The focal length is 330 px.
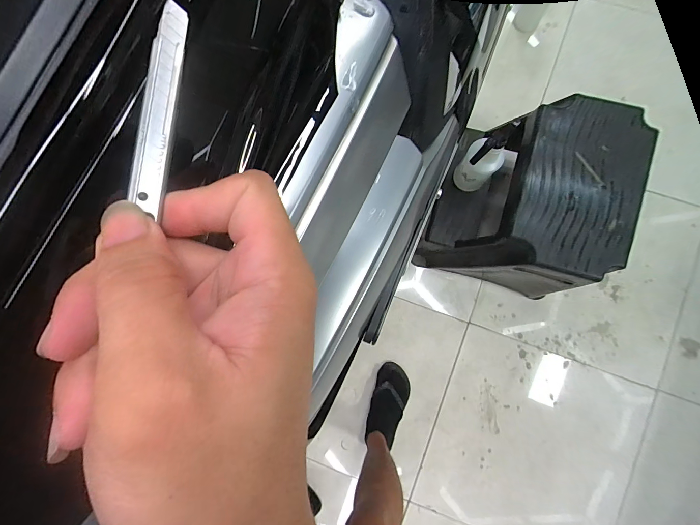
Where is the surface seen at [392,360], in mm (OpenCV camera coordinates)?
(136, 313, 1060)

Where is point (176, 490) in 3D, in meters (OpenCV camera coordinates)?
(-0.041, 0.054, 0.078)

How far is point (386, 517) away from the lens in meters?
0.608

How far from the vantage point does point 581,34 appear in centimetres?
112.3

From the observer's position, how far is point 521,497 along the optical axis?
3.278 ft

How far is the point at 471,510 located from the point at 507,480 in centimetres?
14.2

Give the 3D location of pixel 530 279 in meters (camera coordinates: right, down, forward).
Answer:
(0.478, 0.044, 0.876)

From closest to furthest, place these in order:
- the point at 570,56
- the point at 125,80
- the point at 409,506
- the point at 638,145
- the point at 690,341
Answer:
the point at 125,80, the point at 638,145, the point at 690,341, the point at 409,506, the point at 570,56

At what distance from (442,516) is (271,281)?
122.8cm

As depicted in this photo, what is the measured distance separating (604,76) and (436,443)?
127.3 centimetres

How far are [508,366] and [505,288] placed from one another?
0.788ft

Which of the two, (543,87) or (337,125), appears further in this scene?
(543,87)

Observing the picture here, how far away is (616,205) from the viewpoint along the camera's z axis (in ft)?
2.247

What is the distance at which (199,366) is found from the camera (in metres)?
0.086

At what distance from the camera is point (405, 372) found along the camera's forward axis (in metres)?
1.051

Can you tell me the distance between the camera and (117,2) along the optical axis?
0.382 feet

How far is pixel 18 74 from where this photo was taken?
113mm

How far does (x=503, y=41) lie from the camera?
1.186 meters

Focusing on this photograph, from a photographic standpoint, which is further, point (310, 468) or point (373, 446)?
point (310, 468)

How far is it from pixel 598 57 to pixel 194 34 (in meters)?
1.405

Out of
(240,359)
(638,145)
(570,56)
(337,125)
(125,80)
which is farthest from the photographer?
(570,56)

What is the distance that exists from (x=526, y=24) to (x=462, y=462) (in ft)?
4.837

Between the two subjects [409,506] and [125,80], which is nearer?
[125,80]
